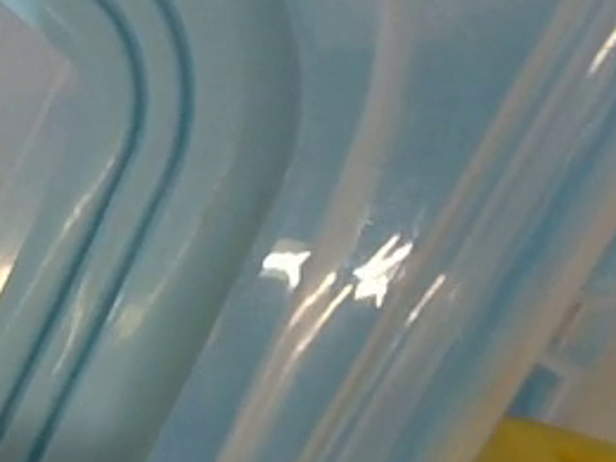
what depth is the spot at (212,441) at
20.8 cm

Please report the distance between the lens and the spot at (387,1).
19.2 cm

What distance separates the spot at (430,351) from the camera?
19.5 cm

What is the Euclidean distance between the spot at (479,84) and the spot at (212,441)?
9.5 cm

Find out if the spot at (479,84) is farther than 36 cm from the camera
no

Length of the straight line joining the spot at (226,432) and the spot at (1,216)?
7.2 cm

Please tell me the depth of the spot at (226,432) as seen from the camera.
20.7 cm

